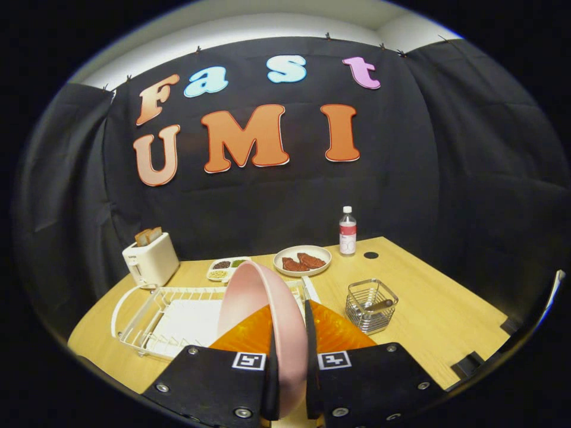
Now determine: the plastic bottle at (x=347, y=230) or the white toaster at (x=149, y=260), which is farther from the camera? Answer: The plastic bottle.
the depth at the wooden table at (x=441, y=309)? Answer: Approx. 0.275 m.
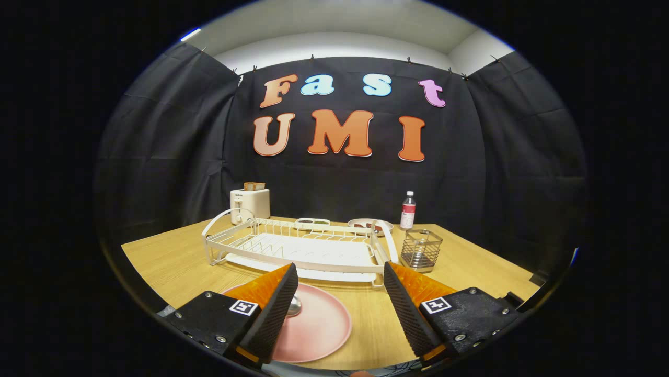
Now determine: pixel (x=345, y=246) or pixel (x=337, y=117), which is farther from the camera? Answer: Pixel (x=337, y=117).
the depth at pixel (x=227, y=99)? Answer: Approx. 0.814 m.
